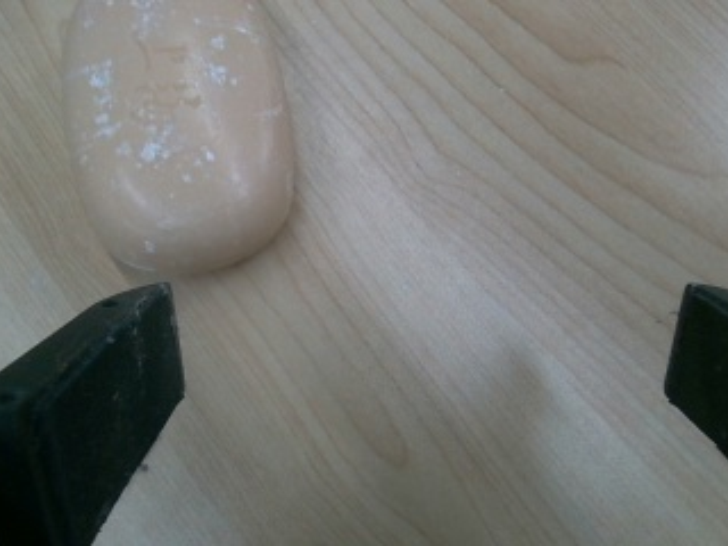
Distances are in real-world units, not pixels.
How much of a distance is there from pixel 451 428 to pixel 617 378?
0.048m

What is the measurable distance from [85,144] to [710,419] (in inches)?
5.66

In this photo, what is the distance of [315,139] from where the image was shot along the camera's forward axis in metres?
0.149

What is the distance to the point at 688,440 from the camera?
127mm

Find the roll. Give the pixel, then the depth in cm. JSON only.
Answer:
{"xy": [178, 130], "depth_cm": 12.0}

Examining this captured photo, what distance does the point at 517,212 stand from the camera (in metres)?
0.143

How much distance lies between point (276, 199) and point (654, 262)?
4.25 inches

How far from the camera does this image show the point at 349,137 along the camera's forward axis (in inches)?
5.88

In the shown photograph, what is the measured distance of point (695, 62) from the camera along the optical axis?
6.11 inches

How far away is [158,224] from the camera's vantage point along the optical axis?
0.119 m

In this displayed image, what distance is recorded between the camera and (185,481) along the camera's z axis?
12.7cm

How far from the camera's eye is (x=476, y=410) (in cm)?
13.0

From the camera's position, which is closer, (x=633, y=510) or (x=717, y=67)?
(x=633, y=510)

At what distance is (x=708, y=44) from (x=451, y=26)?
85 millimetres

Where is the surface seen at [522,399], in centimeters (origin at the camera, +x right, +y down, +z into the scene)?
(4.2, 3.4, 13.0)

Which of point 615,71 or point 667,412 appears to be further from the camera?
point 615,71

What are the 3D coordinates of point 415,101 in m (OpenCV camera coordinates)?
(0.016, -0.053, 0.152)
